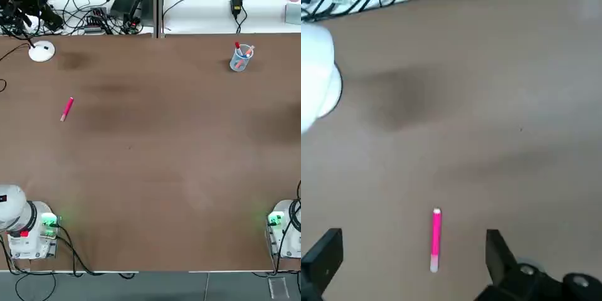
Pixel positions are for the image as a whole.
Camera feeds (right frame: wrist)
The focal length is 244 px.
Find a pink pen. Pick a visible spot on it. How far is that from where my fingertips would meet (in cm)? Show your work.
Where the fingertips would meet: pixel (415, 232), depth ≈ 15.6 cm
Pink pen: pixel (436, 241), depth ≈ 50.0 cm
Ahead = object depth - fingertip depth = 50.0 - 15.6 = 34.4 cm
Right of the fingertips ≈ 2.3 cm
Down from the fingertips ≈ 12.9 cm
Straight-line distance = √(ahead² + right² + down²) = √(34.4² + 2.3² + 12.9²) = 36.8 cm
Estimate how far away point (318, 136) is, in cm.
49.7
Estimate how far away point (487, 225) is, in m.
0.51
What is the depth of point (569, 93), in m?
0.49
